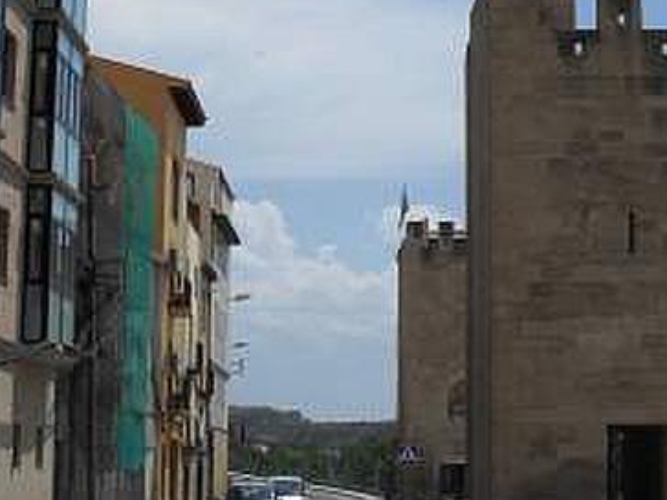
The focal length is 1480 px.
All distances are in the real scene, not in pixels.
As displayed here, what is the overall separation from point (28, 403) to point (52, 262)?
2.88 meters

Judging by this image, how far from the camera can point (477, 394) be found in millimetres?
29597

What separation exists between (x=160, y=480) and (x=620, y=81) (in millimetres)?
26615

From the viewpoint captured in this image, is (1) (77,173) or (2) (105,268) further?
(2) (105,268)

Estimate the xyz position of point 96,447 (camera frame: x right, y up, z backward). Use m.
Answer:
(-5.90, -4.94, -37.01)

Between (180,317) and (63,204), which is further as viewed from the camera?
(180,317)

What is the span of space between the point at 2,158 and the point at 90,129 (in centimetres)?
1139

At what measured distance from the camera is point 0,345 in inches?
982

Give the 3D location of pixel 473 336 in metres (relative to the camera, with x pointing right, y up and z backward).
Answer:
(2.95, -1.81, -30.90)

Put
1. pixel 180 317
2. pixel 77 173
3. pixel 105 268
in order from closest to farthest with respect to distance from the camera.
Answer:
pixel 77 173
pixel 105 268
pixel 180 317

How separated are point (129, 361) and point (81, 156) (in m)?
11.1

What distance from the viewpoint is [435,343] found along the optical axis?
69.3 metres

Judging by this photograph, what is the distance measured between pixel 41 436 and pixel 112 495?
1052 centimetres

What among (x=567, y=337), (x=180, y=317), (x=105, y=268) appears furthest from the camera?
(x=180, y=317)

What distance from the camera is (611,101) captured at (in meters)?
25.5

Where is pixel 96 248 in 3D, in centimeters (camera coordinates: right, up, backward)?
(-586, 4, -3690)

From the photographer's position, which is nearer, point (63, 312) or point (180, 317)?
point (63, 312)

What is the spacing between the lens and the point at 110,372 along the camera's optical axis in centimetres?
3865

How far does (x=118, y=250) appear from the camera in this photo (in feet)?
129

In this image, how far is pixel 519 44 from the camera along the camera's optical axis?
2567cm

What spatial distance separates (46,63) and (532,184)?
918 centimetres

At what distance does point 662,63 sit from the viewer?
2564 cm

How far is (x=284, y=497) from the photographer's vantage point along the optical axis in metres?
56.2
